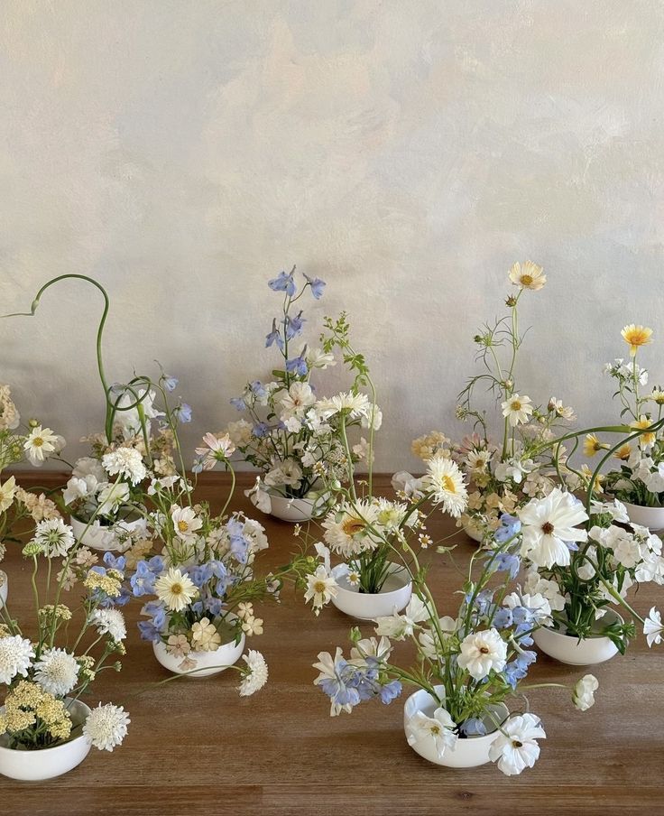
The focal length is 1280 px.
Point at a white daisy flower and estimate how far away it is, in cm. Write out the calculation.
Position in the image: (517, 744)
Endpoints: (502, 770), (534, 715)
Size in the image = sqrt((534 - 502)**2 + (770 - 715)**2) = 64 px
Real size ~ 6.9 cm
Depth = focal length * real size / size in the image = 1280 * 6.9 / 64 = 138.0 cm
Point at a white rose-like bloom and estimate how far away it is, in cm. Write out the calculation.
Position in the image: (551, 528)
Endpoints: (537, 566), (566, 491)
Size in the image = sqrt((566 - 537)**2 + (566 - 491)**2) = 80 px
Real size ~ 8.7 cm
Depth = focal length * real size / size in the image = 1280 * 8.7 / 80 = 139.2 cm
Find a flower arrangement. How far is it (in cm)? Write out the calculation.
Position in the image: (366, 514)
Endpoints: (342, 316), (377, 592)
Size in the image = sqrt((377 - 342)**2 + (592 - 316)**2) = 278 px
Real size ~ 36.4 cm
Depth = focal length * real size / size in the image = 1280 * 36.4 / 278 = 167.6 cm
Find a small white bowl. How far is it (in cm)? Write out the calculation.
Position in the image: (463, 746)
Endpoints: (403, 716), (488, 748)
Size in the image = sqrt((488 - 403)**2 + (748 - 716)**2) = 91 px
Real size ~ 10.3 cm
Depth = focal length * real size / size in the image = 1280 * 10.3 / 91 = 144.9 cm
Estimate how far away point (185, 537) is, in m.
1.622
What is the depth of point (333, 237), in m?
2.114
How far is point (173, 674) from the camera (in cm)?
162.0
